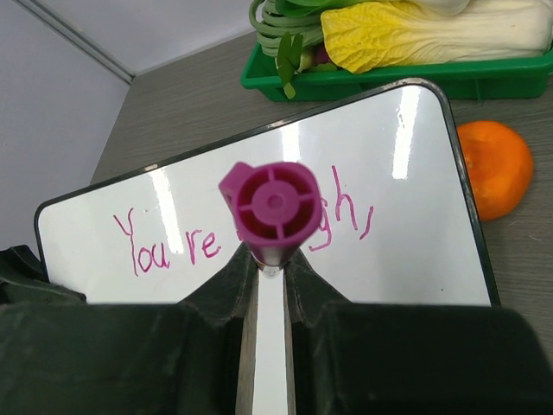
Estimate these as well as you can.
dist the surface at (171, 48) to the surface at (217, 100)	28.4 cm
direct distance the surface at (59, 258)–the surface at (433, 35)	43.9 cm
depth gap the surface at (171, 48) vs the surface at (433, 35)	46.8 cm
greater camera distance (the surface at (217, 100), the surface at (512, 302))	the surface at (217, 100)
d(the surface at (500, 373), the surface at (512, 302))	29.6 cm
